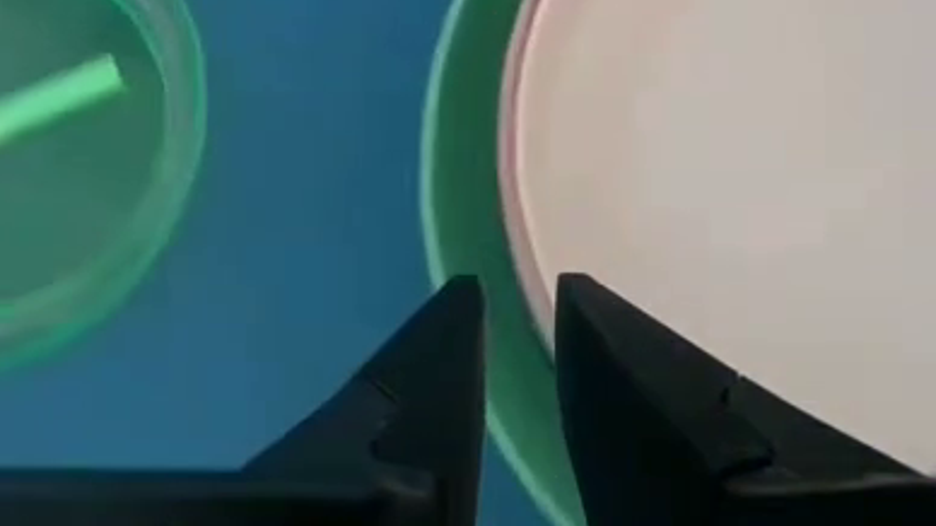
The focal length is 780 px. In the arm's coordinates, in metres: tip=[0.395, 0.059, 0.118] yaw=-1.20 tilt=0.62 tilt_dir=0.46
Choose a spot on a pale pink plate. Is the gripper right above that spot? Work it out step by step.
Pale pink plate: at (874, 107)
Spot straight below the gripper: (509, 355)
Offset right in the image ≈ 0.092 m
Offset up in the image ≈ 0.059 m
Image right, in the arm's axes = (cos(yaw), sin(yaw)) = (cos(-1.20), sin(-1.20)) = (0.362, -0.932)
Image up, in the arm's axes = (-sin(yaw), cos(yaw)) = (0.932, 0.362)
Move = offset right × image right + offset up × image up = 0.092 × (0.362, -0.932) + 0.059 × (0.932, 0.362) = (0.088, -0.064) m
Target = tip + move = (0.395, 0.059) + (0.088, -0.064) = (0.483, -0.005) m
Length of the move = √(0.088² + (-0.064)²) = 0.109 m
Lined up (within 0.02 m)? 0.109 ≥ 0.02, so no
